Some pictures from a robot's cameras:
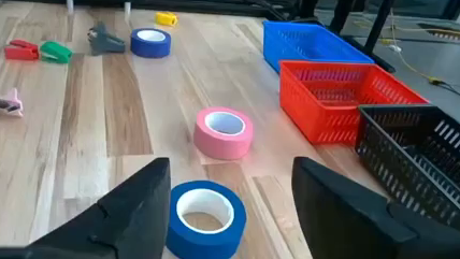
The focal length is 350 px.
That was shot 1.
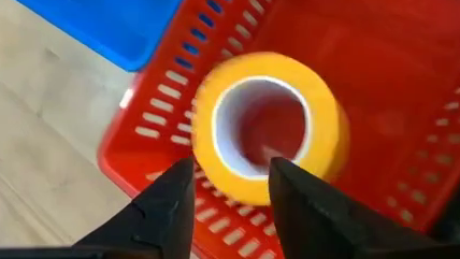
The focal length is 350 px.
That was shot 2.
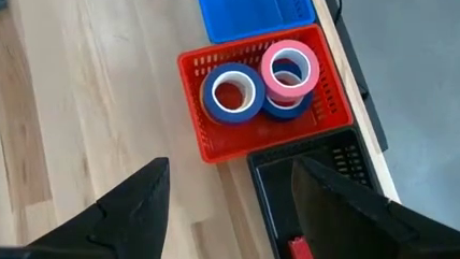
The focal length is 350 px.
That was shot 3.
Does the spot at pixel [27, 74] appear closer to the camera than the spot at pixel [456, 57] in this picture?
Yes
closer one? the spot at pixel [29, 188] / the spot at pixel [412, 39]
The spot at pixel [29, 188]
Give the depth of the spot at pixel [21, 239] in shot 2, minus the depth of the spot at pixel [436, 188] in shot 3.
-1.081 metres
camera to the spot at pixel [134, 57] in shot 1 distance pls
0.503 metres
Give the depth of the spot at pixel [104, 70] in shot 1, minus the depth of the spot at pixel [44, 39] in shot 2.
0.205 metres
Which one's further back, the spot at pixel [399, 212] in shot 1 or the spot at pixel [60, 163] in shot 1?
The spot at pixel [60, 163] in shot 1
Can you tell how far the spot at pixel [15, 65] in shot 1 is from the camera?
0.420 metres
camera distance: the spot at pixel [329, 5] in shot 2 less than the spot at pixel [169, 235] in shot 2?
No
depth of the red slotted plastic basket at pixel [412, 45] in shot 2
0.155 metres
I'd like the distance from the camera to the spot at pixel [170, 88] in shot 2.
0.154 metres
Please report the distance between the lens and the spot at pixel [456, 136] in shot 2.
0.132 metres
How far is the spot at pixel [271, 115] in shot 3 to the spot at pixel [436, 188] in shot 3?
1.191 metres
